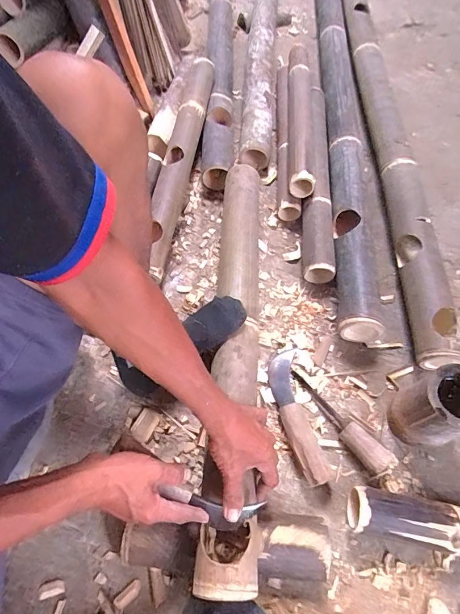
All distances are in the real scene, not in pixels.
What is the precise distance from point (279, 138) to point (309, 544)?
899 mm

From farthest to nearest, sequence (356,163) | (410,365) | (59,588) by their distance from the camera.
(356,163) → (410,365) → (59,588)

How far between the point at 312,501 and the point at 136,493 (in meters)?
0.31

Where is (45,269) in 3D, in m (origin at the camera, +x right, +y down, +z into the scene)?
(-0.145, -0.029, 0.292)

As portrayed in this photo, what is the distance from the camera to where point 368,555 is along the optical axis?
1.801 ft

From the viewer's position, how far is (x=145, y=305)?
1.206ft

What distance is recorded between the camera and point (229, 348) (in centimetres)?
59.3

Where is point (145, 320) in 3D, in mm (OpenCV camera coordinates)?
(-84, 13, 371)

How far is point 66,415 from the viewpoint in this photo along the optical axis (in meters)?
0.62

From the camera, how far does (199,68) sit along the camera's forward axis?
2.998 ft

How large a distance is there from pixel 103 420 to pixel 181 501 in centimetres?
24.2

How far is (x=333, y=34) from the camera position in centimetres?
111.4

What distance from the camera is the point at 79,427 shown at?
61.8 centimetres

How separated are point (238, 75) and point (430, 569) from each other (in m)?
1.24

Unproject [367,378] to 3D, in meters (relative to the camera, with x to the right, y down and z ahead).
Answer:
(0.252, 0.130, 0.677)

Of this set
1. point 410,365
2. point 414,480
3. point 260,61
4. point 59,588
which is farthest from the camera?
point 260,61

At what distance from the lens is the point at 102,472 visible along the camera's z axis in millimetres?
385

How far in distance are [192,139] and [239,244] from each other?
321 millimetres

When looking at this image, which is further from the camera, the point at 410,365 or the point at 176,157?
the point at 176,157

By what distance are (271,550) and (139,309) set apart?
0.38m

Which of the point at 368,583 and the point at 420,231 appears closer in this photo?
the point at 368,583

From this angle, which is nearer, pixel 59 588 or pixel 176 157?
pixel 59 588

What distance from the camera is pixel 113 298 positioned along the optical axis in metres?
0.35
